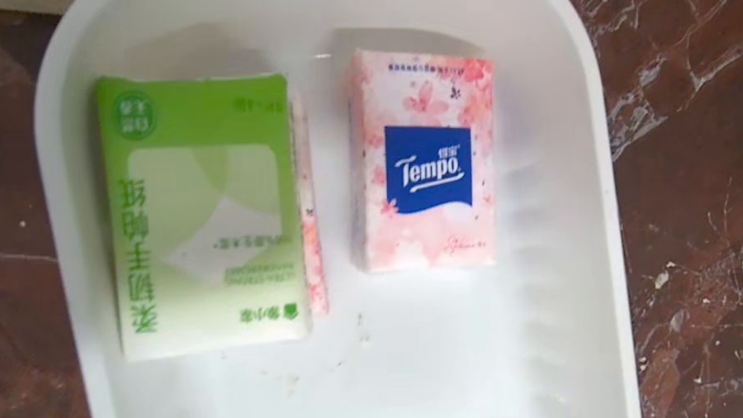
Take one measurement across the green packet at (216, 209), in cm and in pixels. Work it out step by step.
True size ≈ 5.0 cm
Edges: (109, 220), (296, 201)
Size in the image = √((296 − 109)² + (220 − 201)²) = 188 px
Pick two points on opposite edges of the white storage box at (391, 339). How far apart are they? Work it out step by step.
True size ≈ 16.4 cm
Edges: (83, 377), (628, 310)
Size in the image = √((628 − 83)² + (377 − 310)²) = 549 px
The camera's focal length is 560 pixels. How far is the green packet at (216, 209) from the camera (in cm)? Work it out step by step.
Depth = focal length × true size / size in the image = 560 × 5.0 / 188 = 14.9 cm
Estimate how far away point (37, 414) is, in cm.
19.8
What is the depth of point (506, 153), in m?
0.234
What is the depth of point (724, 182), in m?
0.283
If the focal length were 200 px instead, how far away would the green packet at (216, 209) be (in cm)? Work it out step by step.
Depth = focal length × true size / size in the image = 200 × 5.0 / 188 = 5.3 cm
